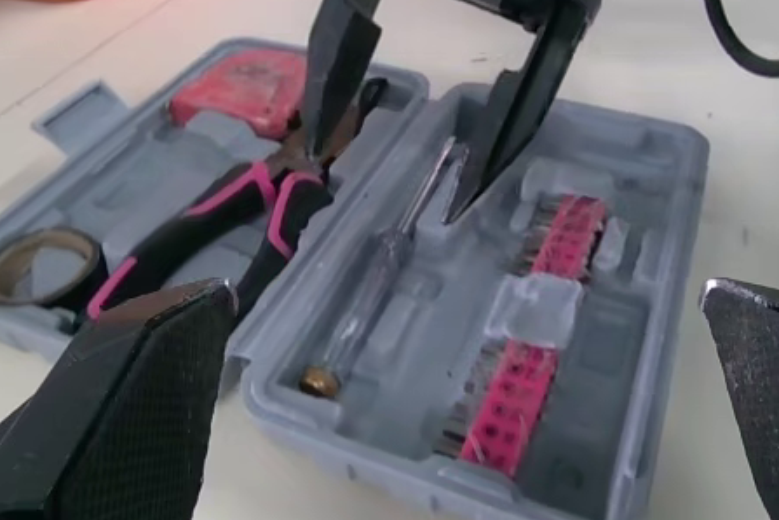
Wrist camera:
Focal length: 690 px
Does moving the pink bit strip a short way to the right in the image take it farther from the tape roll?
yes

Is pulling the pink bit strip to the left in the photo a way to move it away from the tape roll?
no

